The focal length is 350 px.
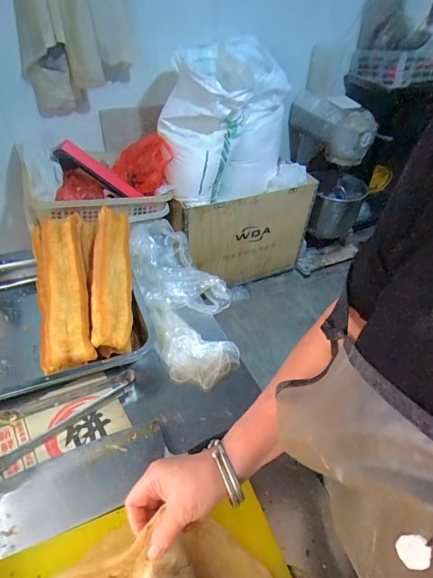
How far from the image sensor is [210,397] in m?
0.517

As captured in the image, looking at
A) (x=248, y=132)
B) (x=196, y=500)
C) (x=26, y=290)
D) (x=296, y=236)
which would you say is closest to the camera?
(x=196, y=500)

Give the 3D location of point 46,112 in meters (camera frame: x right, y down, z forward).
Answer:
(-0.560, -0.583, 1.169)

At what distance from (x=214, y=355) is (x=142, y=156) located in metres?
1.045

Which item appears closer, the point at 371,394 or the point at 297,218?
the point at 371,394

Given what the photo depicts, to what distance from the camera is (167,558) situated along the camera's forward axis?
13.17 inches

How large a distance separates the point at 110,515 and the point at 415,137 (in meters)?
2.422

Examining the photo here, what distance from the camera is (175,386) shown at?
528mm

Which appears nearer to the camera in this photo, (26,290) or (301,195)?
(26,290)

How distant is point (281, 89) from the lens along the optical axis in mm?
1480

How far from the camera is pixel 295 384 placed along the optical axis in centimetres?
35.1

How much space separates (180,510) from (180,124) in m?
1.177

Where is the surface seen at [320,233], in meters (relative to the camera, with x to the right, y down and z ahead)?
(0.591, -0.317, 2.010)

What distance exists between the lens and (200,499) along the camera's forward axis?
33.2cm

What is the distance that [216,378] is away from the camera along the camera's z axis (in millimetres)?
533

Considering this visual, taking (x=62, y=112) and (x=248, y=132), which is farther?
(x=248, y=132)

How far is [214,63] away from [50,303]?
4.363 feet

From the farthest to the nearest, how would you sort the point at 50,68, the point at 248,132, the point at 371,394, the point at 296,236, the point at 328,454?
1. the point at 296,236
2. the point at 248,132
3. the point at 50,68
4. the point at 328,454
5. the point at 371,394

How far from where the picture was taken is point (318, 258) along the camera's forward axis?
2022 millimetres

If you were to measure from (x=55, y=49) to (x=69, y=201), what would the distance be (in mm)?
423

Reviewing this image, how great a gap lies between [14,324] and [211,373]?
341 mm

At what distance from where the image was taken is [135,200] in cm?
130.7

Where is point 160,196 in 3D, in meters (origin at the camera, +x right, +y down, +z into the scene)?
(-0.215, -0.353, 1.355)
